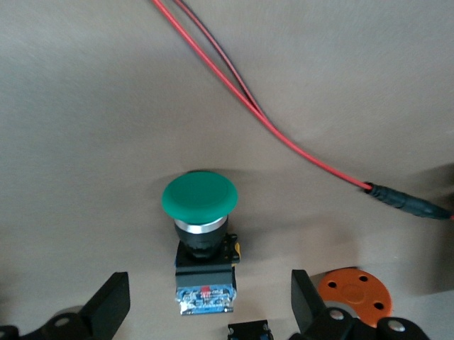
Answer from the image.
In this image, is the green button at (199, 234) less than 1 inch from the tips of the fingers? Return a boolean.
false
